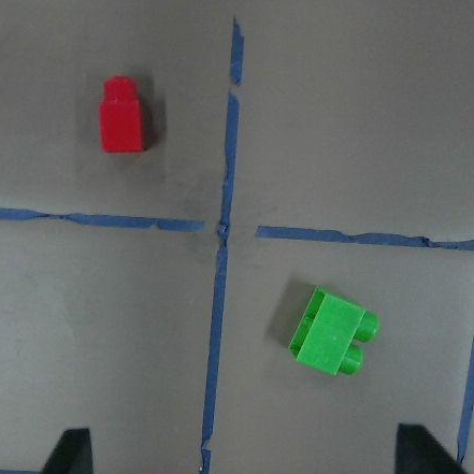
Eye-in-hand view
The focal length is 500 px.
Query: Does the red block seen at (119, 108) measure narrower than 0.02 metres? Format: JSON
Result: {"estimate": false}
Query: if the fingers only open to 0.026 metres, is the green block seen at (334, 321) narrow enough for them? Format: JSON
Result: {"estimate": false}
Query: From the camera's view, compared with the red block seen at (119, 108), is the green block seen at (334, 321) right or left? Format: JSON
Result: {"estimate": "right"}
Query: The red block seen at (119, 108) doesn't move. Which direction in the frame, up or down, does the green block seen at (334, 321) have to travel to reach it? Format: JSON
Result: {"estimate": "up"}
